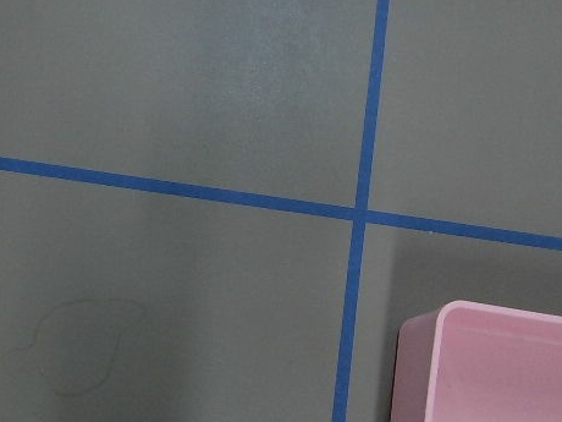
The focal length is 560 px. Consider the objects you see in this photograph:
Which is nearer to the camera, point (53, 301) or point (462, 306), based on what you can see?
point (462, 306)

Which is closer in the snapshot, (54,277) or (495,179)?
(54,277)

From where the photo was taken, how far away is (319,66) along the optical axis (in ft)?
1.534

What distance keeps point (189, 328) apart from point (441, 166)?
23.6 centimetres

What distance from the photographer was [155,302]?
1.378 feet

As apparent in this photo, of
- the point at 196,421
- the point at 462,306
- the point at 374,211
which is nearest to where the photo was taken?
the point at 462,306

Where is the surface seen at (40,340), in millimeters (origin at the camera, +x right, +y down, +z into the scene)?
(-177, 96, 407)

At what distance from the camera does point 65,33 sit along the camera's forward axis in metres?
0.452

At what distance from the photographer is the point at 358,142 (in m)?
0.458

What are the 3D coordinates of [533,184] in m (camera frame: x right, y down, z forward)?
(0.202, -0.022, 0.466)

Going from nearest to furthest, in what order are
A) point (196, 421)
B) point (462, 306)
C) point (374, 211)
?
point (462, 306)
point (196, 421)
point (374, 211)

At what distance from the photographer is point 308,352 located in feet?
1.390

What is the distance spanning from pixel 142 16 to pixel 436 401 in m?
0.380

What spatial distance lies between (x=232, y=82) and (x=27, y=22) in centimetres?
17.4

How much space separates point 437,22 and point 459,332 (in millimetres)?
255

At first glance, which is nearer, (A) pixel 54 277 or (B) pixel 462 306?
(B) pixel 462 306

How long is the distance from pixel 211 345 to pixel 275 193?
0.413 feet

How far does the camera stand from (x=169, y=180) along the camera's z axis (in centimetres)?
43.8

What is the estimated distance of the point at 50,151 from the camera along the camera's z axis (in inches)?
17.07

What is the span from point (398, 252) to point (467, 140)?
11.0 centimetres

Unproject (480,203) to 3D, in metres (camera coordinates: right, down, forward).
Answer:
(0.158, -0.006, 0.458)

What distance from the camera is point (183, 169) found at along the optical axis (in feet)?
1.446

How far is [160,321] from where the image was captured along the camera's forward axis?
418 millimetres
